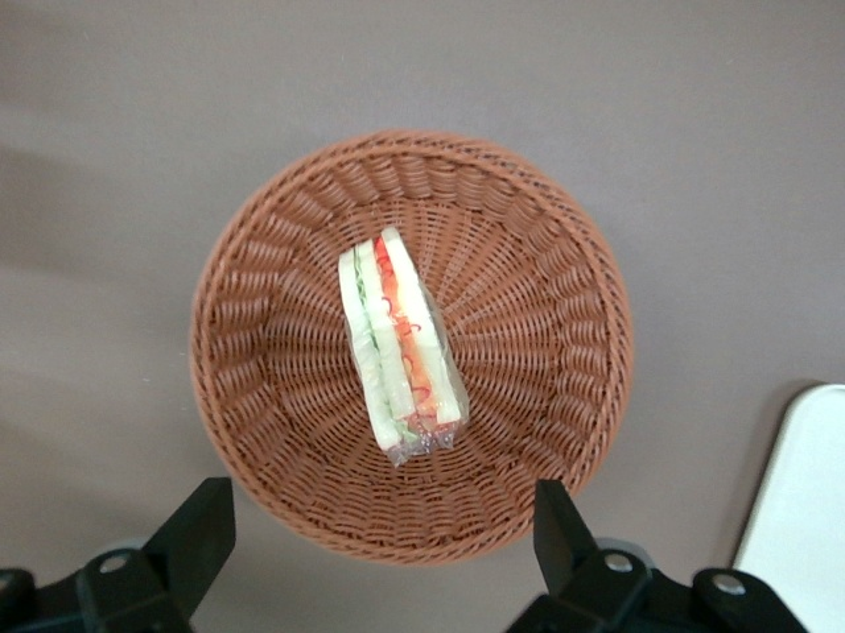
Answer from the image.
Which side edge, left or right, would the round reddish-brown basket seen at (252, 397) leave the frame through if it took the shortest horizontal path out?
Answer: Left.
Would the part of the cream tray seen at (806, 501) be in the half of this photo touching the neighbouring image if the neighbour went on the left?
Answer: No.
